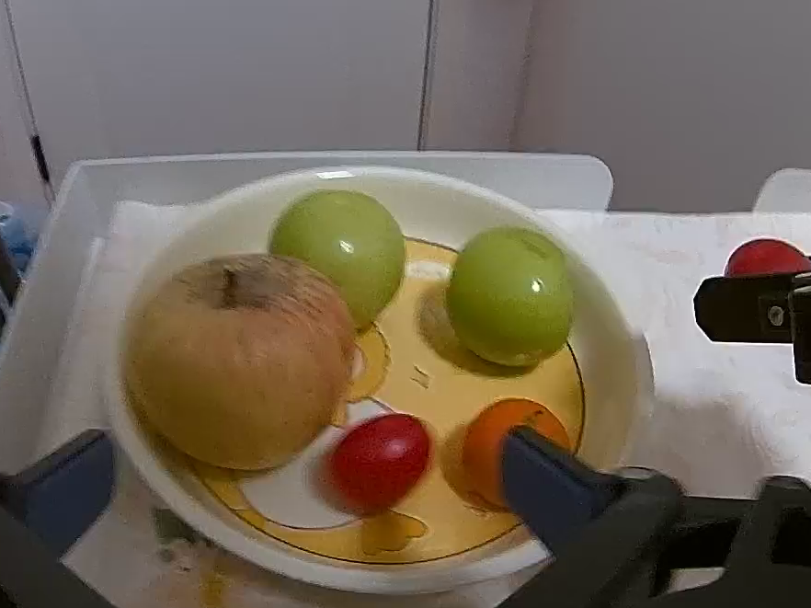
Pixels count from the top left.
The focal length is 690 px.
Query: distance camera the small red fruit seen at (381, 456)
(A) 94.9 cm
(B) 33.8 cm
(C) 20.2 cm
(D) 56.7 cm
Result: (C) 20.2 cm
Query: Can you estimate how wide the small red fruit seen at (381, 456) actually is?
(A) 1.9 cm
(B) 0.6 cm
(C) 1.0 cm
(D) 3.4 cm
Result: (D) 3.4 cm
